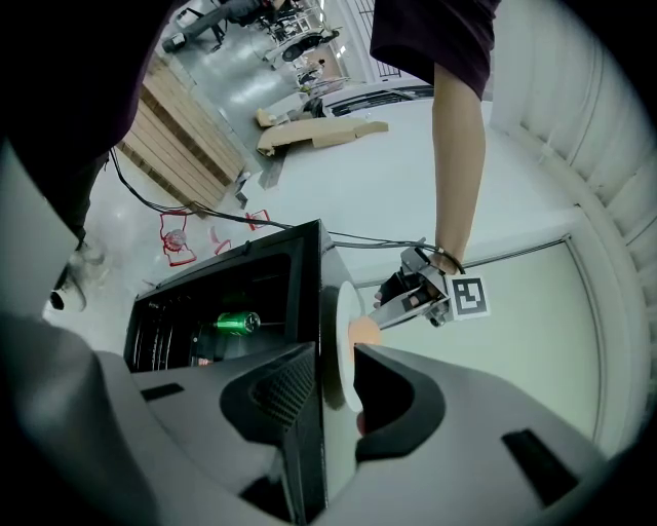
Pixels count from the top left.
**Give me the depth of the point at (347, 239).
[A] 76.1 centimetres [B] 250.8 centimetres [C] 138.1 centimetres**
A

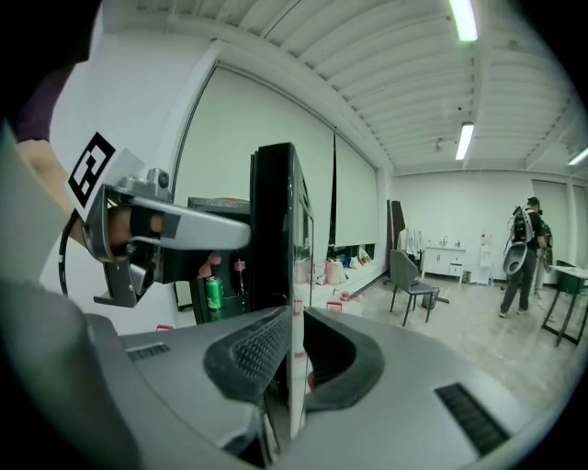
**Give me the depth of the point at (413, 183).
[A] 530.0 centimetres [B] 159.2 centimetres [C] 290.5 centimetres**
C

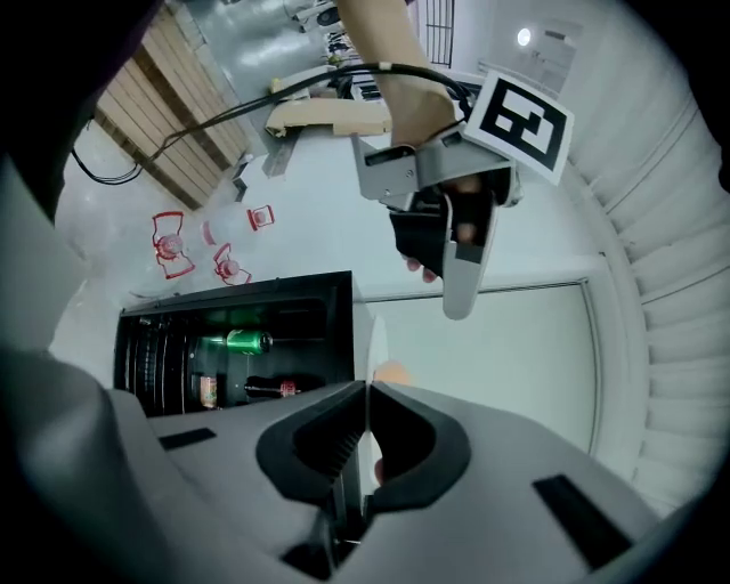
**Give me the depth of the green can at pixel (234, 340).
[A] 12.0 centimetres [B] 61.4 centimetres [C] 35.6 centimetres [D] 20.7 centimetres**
C

